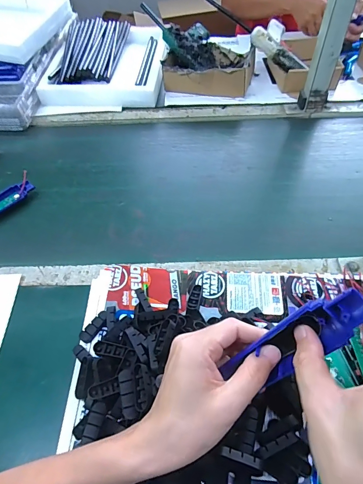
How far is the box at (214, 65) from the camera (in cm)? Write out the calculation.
Edges: (161, 63), (255, 63)
Actual size ~ 23.9 cm
Size in the image = 255 - 161 = 94 px
Focal length ~ 340 px
Depth = focal length * actual size / size in the image = 340 * 23.9 / 94 = 86.4 cm
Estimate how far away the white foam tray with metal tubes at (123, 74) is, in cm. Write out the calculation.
Edges: (40, 80), (162, 80)
Actual size ~ 33.4 cm
Size in the image = 162 - 40 = 122 px
Depth = focal length * actual size / size in the image = 340 * 33.4 / 122 = 93.1 cm
